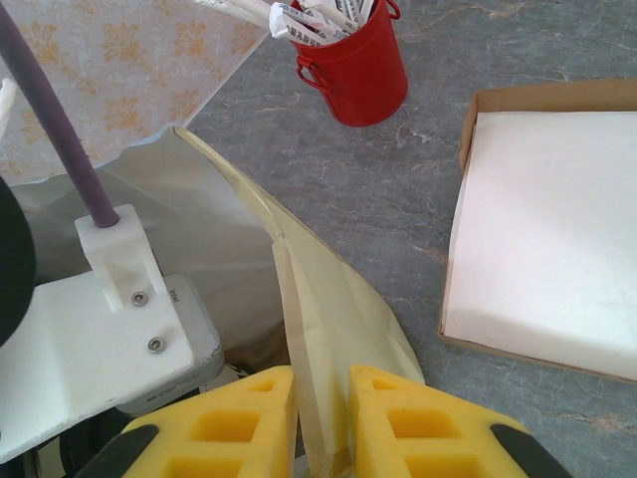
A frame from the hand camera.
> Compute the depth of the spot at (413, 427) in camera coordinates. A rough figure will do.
7 cm
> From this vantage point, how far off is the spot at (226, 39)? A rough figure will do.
59 cm
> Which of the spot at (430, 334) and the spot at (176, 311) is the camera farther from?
the spot at (430, 334)
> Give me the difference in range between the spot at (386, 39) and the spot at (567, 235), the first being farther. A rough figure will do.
7 cm
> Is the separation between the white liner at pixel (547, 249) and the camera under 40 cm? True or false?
true
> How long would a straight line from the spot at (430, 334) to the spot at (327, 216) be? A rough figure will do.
15 cm
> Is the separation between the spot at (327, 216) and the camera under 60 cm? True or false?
true
